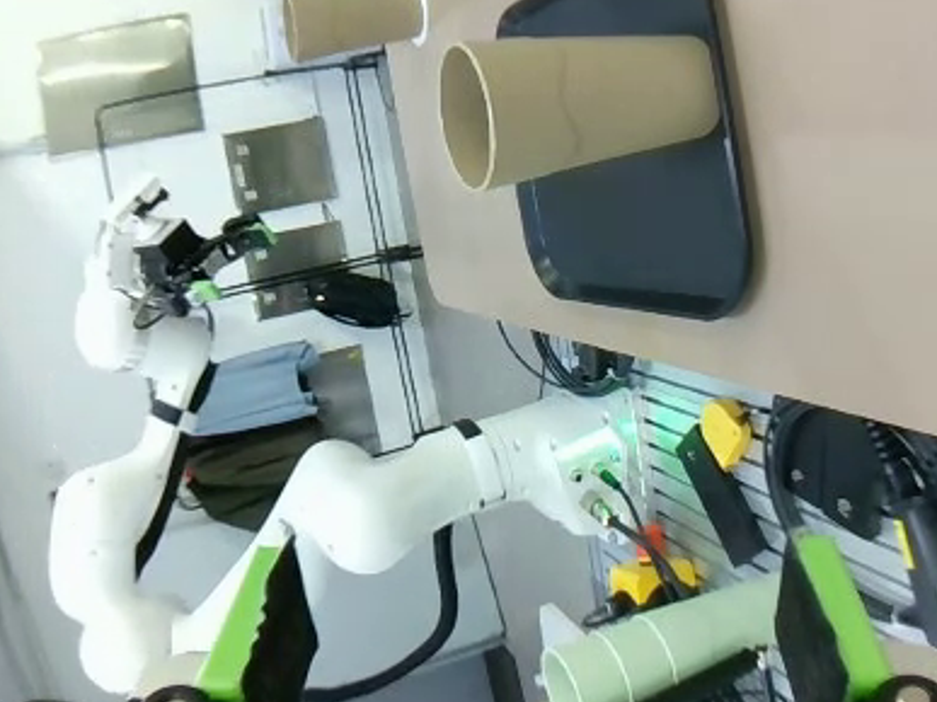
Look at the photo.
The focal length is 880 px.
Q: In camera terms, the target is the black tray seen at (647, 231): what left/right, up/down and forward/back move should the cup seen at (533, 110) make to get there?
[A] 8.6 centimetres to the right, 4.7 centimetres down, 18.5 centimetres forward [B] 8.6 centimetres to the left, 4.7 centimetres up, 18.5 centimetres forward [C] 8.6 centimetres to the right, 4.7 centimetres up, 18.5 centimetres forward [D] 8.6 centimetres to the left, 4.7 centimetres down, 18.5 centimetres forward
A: A
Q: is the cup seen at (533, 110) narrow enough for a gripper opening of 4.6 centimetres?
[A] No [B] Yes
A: A
